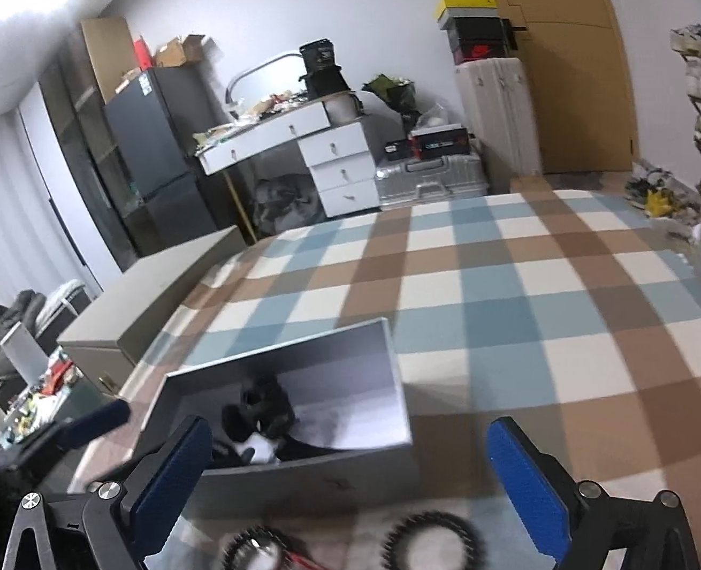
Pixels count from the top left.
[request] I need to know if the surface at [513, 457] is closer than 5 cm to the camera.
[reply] No.
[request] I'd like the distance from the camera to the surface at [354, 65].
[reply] 166.8 cm.
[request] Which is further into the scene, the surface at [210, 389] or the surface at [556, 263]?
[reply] The surface at [556, 263].
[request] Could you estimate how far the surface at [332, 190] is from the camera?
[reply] 173.9 cm.
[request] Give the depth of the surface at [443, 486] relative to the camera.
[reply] 16.2 cm.
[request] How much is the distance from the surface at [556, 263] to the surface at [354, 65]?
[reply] 188.9 cm.
